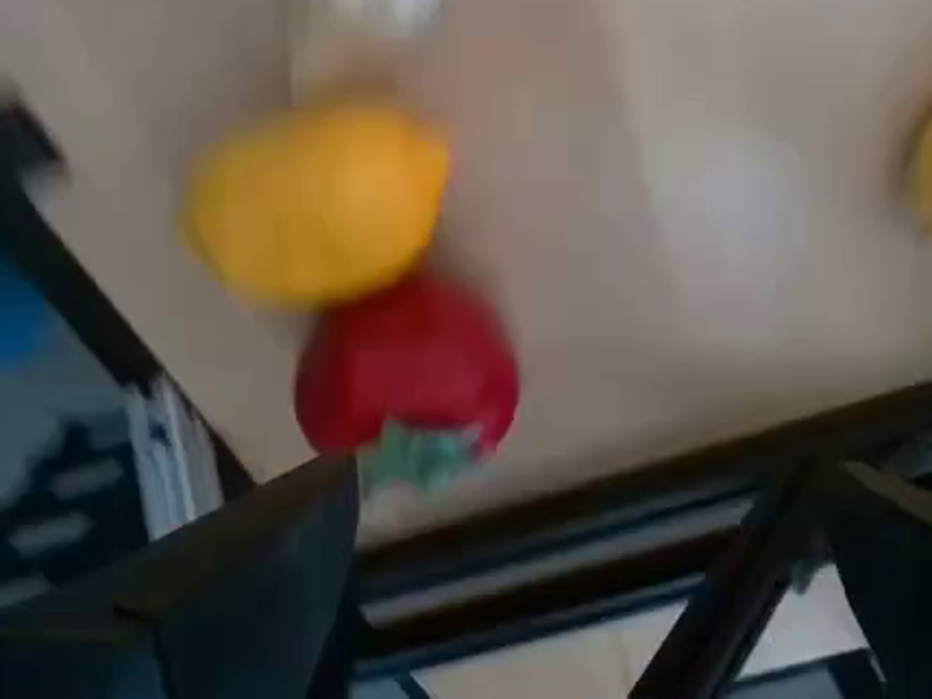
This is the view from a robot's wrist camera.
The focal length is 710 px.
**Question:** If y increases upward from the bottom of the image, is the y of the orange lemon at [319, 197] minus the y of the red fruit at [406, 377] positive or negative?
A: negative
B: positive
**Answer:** B

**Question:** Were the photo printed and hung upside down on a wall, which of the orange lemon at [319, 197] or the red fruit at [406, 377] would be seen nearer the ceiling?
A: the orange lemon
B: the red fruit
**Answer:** B

